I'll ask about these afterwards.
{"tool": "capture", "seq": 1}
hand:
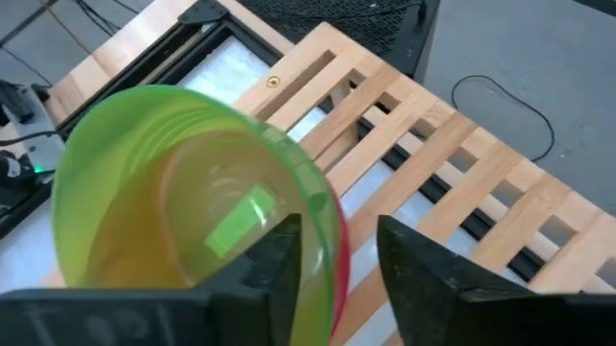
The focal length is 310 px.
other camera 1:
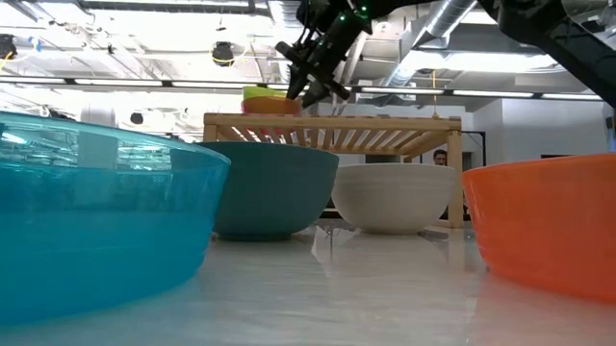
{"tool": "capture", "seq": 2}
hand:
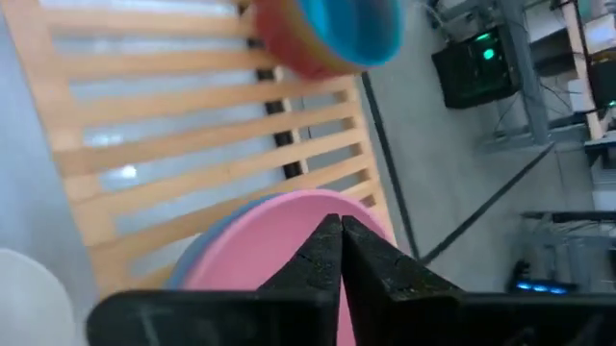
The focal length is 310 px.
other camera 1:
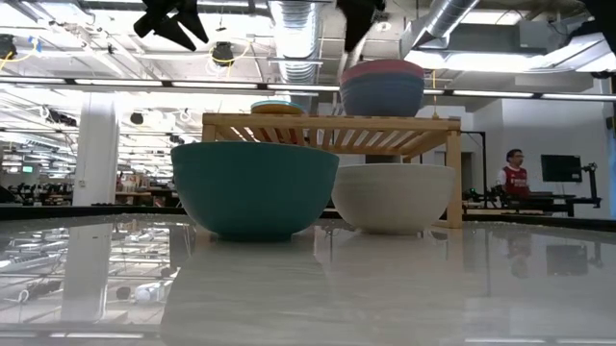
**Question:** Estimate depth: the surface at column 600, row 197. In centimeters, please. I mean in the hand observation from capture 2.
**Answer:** 494.5 cm

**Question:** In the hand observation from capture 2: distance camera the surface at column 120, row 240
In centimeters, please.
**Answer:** 18.2 cm

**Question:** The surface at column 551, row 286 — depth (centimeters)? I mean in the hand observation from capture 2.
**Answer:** 257.1 cm

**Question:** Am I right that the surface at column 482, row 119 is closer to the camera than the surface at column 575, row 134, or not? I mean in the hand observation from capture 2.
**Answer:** no

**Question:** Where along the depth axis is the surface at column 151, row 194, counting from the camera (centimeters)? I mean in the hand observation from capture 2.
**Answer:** 19.5 cm

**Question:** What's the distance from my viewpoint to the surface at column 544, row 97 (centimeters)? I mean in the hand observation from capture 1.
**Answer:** 117.9 cm

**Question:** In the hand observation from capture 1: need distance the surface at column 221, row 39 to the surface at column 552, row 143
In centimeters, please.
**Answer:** 119.7 cm

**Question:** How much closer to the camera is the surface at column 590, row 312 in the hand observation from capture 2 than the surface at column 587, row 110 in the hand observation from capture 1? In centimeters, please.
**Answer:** 109.4 cm

